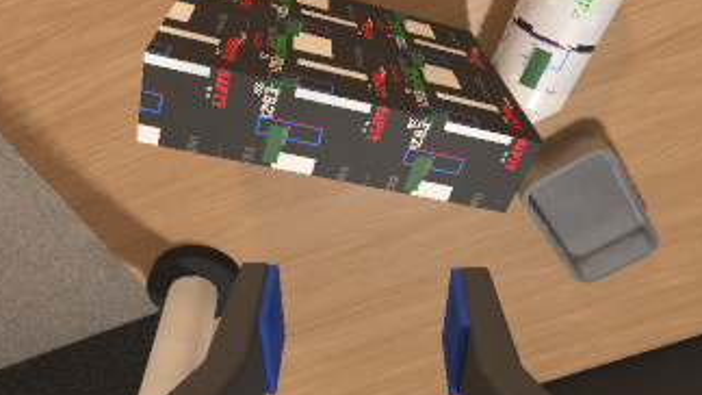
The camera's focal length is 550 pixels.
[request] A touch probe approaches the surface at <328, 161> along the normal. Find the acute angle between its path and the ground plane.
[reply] roughly 90 degrees
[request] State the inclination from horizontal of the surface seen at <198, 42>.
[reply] roughly 90 degrees
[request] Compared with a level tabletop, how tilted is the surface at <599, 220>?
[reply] roughly 0 degrees
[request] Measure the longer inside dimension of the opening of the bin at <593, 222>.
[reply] roughly 14.6 centimeters
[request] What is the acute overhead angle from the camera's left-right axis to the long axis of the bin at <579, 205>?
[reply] roughly 54 degrees
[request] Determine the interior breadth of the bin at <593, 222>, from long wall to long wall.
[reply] roughly 7.9 centimeters
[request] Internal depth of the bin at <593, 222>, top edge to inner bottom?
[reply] roughly 2.7 centimeters
